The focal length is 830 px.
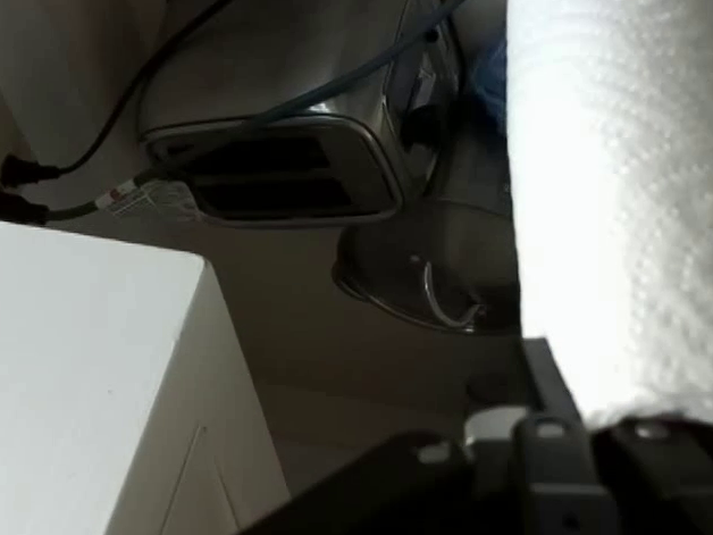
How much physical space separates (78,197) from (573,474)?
69.7 cm

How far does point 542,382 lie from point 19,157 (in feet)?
2.18

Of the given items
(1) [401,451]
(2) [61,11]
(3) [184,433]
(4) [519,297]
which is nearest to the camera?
(1) [401,451]

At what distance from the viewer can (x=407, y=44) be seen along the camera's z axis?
0.60 metres

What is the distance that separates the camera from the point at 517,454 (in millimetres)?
119

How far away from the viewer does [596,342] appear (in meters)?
0.14

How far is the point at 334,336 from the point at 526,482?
3.819 ft

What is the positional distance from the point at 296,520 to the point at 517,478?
0.098 ft

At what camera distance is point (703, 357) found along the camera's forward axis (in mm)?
134

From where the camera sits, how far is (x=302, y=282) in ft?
3.75

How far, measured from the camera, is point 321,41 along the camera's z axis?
630 mm

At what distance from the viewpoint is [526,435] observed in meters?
0.12

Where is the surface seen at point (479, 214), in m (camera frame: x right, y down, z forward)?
(0.109, -0.047, 0.733)

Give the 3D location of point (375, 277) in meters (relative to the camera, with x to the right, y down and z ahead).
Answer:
(0.020, 0.011, 0.846)

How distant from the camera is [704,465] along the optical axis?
0.369 feet

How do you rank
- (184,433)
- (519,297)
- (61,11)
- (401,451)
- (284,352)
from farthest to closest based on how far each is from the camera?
(284,352) → (519,297) → (61,11) → (184,433) → (401,451)

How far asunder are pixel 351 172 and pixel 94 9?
0.907ft

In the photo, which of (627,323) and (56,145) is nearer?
(627,323)

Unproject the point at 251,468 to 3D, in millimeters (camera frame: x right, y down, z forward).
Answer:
(-43, 83, 344)

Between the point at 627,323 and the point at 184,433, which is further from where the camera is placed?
the point at 184,433

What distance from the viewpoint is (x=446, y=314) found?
0.81m

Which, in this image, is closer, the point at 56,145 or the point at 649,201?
the point at 649,201

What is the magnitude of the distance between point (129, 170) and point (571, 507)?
27.97 inches
